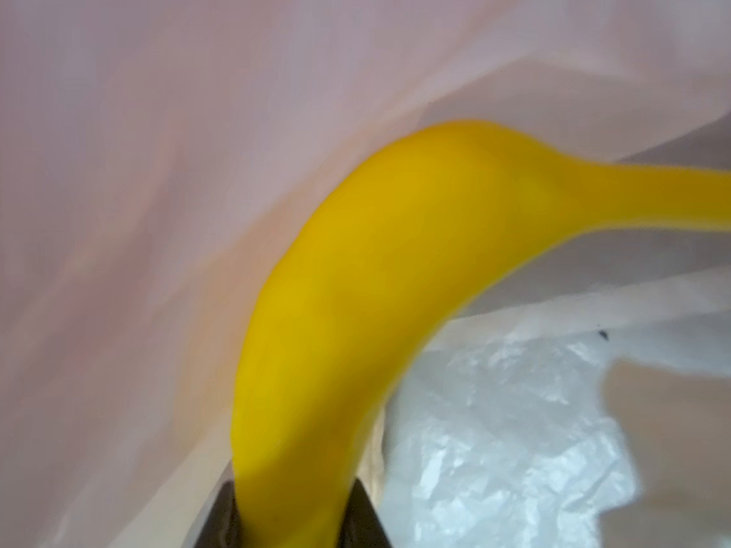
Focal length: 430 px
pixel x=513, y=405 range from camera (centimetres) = 19.5
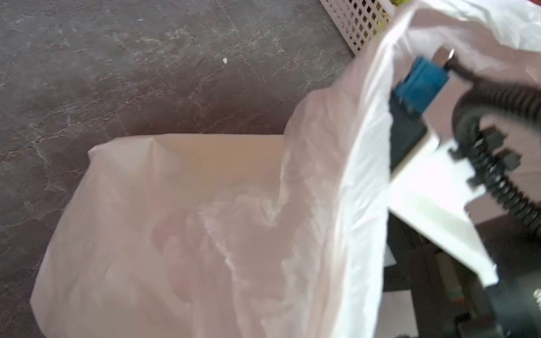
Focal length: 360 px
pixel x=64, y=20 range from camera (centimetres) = 39.1
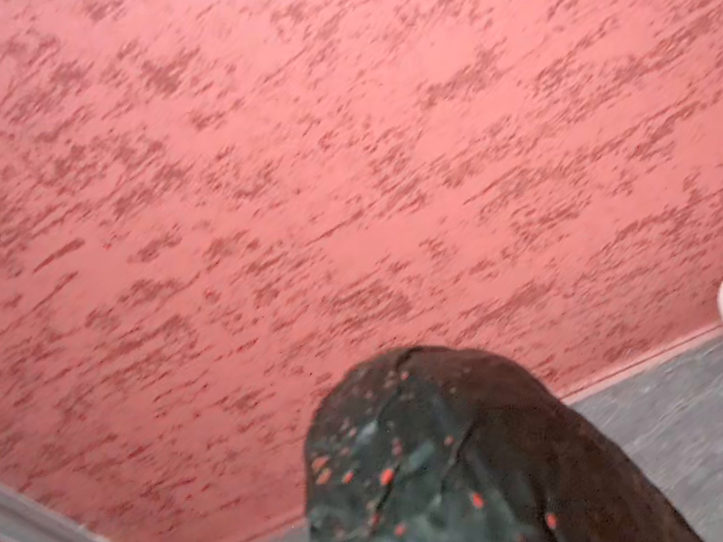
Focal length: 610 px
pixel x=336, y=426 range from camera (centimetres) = 9.3
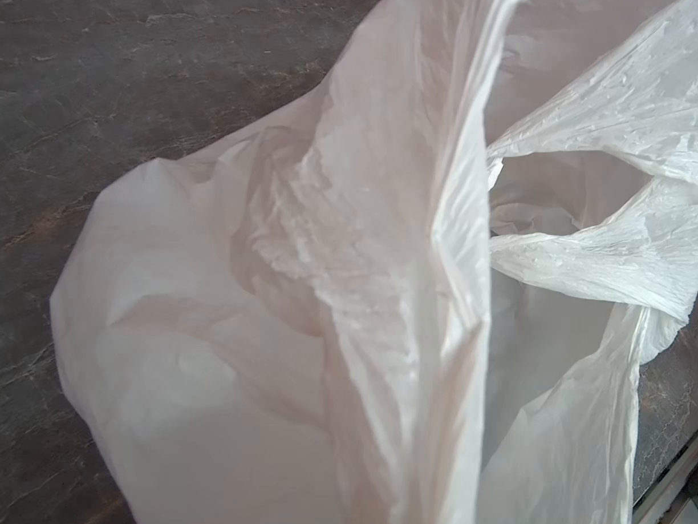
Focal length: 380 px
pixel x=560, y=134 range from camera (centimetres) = 12.0
